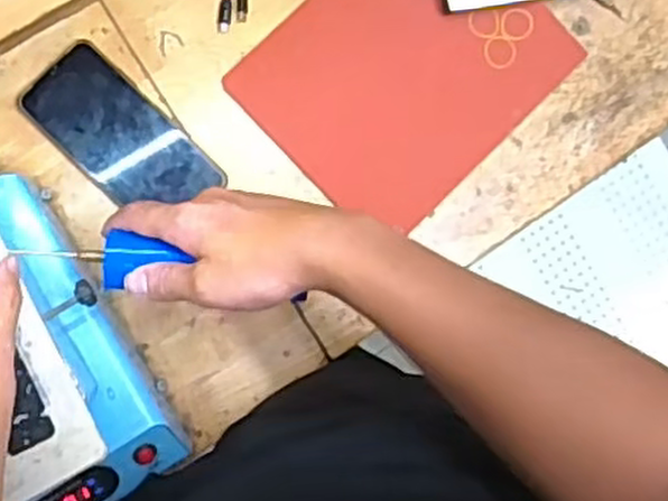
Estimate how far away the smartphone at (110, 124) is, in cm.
69.0
